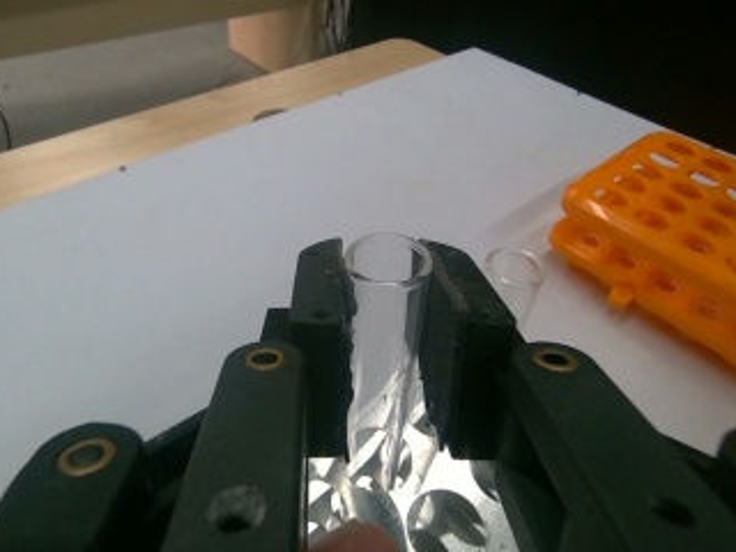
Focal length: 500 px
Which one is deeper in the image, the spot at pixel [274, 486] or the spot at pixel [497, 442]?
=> spot at pixel [497, 442]
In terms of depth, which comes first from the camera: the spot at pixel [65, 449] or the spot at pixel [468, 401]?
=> spot at pixel [65, 449]
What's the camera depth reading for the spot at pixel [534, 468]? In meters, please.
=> 0.074
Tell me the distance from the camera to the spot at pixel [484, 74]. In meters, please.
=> 0.499
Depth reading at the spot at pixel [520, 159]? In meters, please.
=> 0.390
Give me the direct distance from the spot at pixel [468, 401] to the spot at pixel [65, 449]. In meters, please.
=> 0.060
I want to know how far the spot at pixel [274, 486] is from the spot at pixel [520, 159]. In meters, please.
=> 0.377
